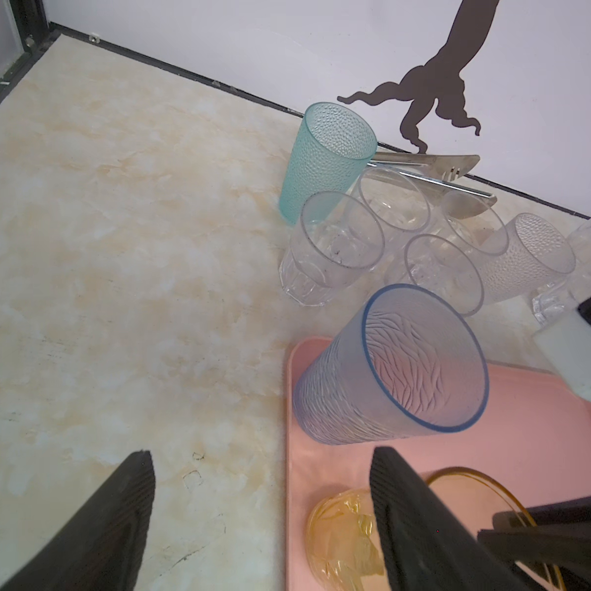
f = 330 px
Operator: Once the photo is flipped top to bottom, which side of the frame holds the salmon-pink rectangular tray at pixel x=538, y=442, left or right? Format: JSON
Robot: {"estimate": "right"}
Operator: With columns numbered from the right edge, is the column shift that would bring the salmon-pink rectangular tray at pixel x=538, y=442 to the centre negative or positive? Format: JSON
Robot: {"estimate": "positive"}
